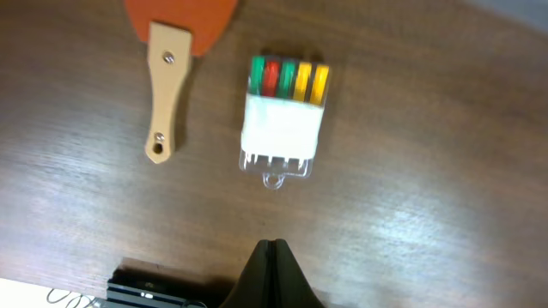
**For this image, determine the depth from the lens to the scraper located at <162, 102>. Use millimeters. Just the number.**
254

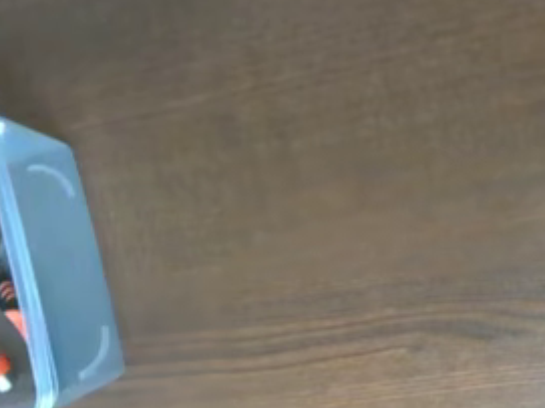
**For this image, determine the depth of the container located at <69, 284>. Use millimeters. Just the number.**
396

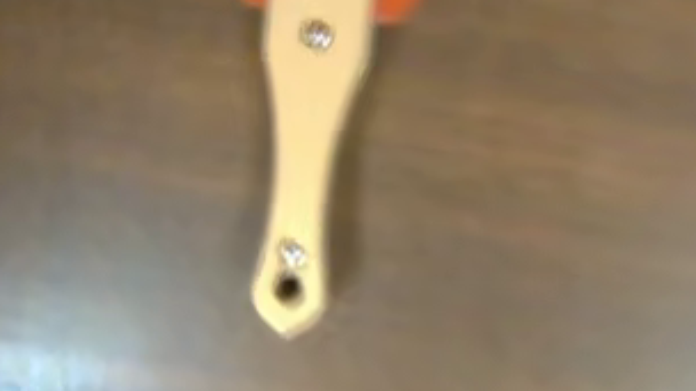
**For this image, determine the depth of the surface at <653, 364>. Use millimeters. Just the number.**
264

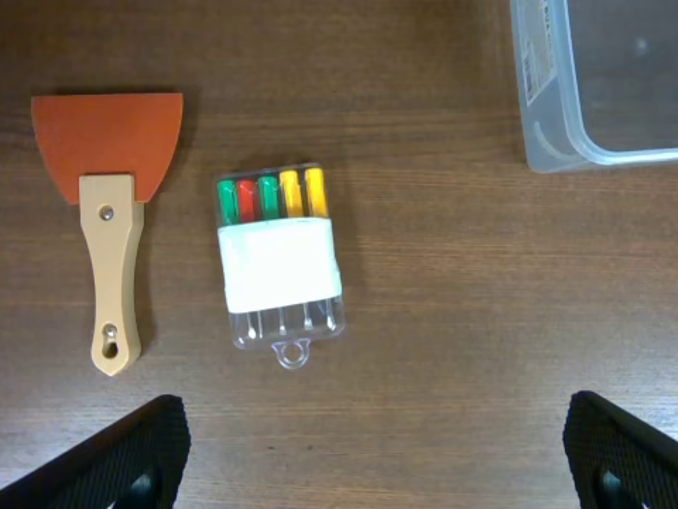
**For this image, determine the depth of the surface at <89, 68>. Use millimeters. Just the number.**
324

